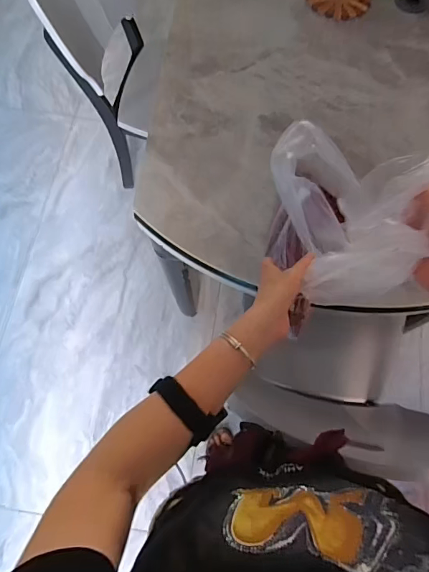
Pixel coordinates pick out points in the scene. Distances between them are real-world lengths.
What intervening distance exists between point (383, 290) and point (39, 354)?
1312 mm

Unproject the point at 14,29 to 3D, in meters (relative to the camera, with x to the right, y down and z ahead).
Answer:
(-0.929, -1.192, 1.870)

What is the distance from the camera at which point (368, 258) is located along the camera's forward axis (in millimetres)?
440

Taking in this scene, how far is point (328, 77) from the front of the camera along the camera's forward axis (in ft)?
2.858

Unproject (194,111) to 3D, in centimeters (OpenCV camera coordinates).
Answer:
(-4.3, -38.0, 86.6)

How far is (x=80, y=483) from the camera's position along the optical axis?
352mm

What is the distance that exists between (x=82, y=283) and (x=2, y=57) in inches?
45.45

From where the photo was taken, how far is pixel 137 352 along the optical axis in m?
1.468

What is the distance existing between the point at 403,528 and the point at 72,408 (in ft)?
4.417

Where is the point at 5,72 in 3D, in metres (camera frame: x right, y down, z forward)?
(-0.920, -0.938, 1.781)

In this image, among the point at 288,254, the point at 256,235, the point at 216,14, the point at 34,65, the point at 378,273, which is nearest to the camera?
the point at 378,273

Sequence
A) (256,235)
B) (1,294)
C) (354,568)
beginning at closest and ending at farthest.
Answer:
(354,568)
(256,235)
(1,294)

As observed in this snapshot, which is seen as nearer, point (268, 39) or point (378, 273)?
point (378, 273)

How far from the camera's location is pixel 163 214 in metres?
0.783

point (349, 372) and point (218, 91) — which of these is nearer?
point (218, 91)

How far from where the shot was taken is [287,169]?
21.04 inches

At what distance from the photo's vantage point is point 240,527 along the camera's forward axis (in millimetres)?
260

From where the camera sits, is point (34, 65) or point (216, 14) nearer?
point (216, 14)

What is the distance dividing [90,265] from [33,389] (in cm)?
46.1

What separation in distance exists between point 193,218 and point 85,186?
1.025m

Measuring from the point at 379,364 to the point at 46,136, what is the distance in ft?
5.027

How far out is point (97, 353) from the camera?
57.70 inches

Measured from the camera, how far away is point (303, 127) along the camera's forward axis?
551mm
